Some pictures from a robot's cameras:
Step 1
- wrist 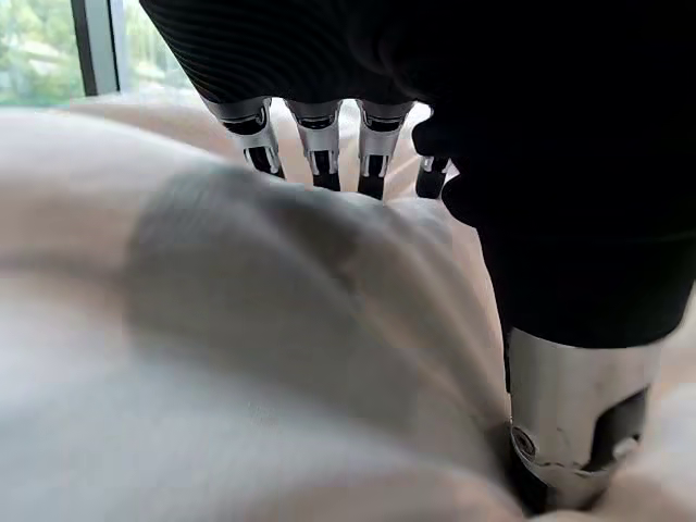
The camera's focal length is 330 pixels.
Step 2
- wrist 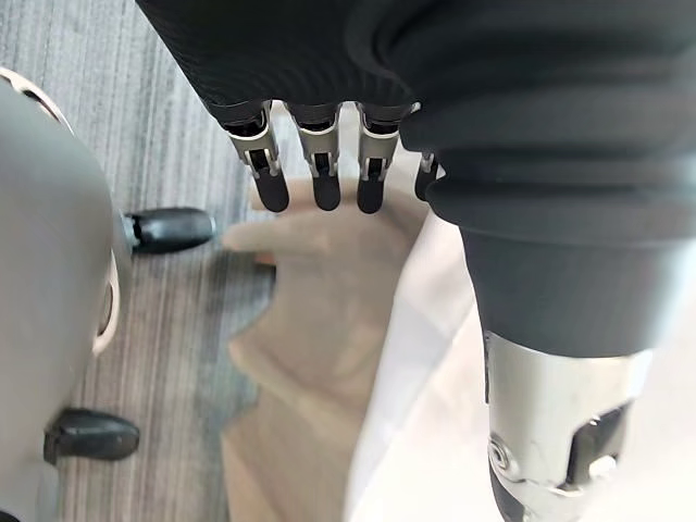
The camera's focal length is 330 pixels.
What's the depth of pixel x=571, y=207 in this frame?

The distance from the camera to pixel x=571, y=207 comes out to 0.050 m.

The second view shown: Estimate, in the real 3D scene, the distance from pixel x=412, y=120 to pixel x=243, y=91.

As the crow flies, pixel x=412, y=120 to pixel x=243, y=91 is 0.050 m.

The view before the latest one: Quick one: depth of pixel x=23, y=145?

The range from the camera to pixel x=23, y=145 is 0.107 m.

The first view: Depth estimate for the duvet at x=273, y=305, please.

The distance from the camera to the duvet at x=273, y=305 is 0.092 m.

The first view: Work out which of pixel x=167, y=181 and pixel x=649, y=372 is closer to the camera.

For pixel x=167, y=181 versus pixel x=649, y=372, closer to the camera is pixel x=649, y=372.

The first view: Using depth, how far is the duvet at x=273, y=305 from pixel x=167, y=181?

The actual distance between the duvet at x=273, y=305 and pixel x=167, y=181 is close to 0.054 m.

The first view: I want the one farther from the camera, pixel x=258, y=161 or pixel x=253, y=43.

Ranking pixel x=258, y=161 and pixel x=253, y=43 by depth, the farther comes out as pixel x=258, y=161.

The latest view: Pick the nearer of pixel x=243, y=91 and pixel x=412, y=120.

Of pixel x=243, y=91 and pixel x=412, y=120, the camera is closer to pixel x=412, y=120.

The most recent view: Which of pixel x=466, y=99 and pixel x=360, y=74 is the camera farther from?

Between pixel x=466, y=99 and pixel x=360, y=74, the object deeper in the scene is pixel x=360, y=74.

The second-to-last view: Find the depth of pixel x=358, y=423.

Seen from the camera, pixel x=358, y=423 lies at a depth of 0.078 m.

